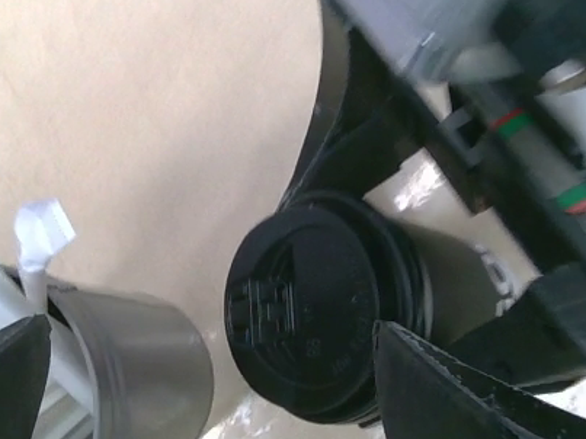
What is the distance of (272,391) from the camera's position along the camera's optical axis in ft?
0.70

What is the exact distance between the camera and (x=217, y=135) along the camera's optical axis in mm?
346

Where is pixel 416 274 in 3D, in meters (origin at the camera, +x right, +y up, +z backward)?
(0.042, -0.019, -0.198)

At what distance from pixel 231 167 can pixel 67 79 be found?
0.13 metres

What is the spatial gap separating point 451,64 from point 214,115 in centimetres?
25.5

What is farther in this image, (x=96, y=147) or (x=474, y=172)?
(x=96, y=147)

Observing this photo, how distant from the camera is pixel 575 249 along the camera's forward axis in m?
0.13

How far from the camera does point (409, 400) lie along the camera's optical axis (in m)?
0.12

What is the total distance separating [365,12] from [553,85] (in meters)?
0.04

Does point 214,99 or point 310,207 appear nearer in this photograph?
point 310,207

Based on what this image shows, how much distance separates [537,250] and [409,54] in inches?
3.18

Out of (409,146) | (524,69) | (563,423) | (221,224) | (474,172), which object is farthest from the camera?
(221,224)

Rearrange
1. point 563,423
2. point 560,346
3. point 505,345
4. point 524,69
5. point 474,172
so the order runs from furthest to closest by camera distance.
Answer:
point 474,172, point 505,345, point 560,346, point 524,69, point 563,423

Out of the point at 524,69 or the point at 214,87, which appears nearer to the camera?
the point at 524,69

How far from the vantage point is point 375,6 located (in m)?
0.11

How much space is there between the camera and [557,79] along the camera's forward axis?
109 mm

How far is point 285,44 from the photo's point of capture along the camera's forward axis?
13.94 inches

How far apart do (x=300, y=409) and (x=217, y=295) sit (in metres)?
0.13

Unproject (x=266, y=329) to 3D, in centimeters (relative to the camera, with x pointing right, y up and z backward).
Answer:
(-1.1, -4.4, -22.5)

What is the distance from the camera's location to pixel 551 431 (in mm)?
81

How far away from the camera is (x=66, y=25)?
0.37m

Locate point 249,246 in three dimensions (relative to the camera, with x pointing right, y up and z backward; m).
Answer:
(-0.018, -0.011, -0.232)

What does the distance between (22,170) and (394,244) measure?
0.26m
